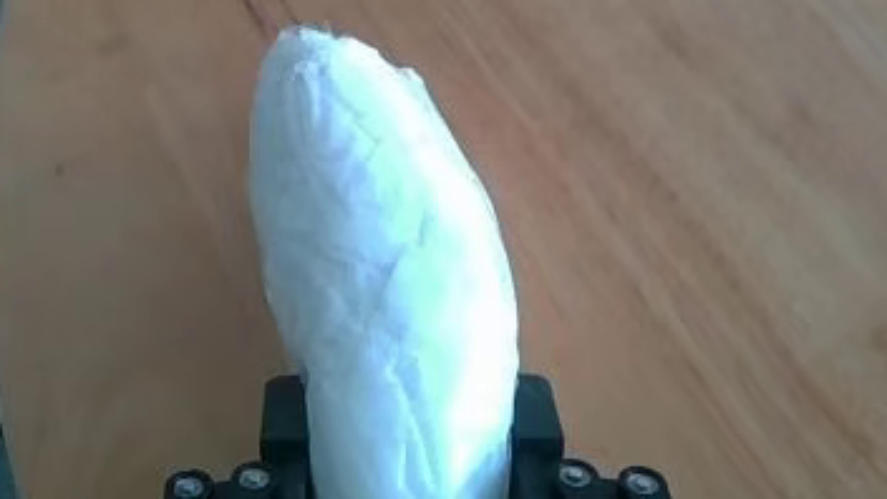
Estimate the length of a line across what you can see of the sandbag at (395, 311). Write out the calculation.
True size: about 4.0 cm
Edges: (281, 332), (515, 290)
Size in the image = sqrt((515 - 281)^2 + (332 - 290)^2) = 238 px
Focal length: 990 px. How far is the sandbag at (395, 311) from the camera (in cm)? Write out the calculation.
Distance = focal length * true size / size in the image = 990 * 4.0 / 238 = 16.6 cm
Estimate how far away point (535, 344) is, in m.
0.21
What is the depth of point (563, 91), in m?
0.23
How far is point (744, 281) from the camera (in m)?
0.21
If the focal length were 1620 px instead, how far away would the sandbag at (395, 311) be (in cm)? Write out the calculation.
Distance = focal length * true size / size in the image = 1620 * 4.0 / 238 = 27.2 cm
